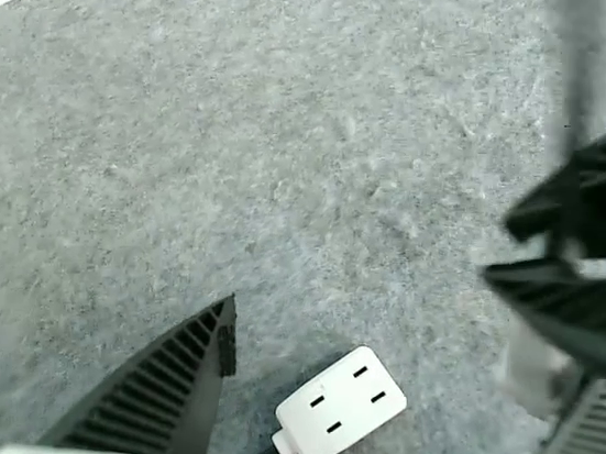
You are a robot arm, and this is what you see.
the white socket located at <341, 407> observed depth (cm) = 20.1
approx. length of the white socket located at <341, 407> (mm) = 55
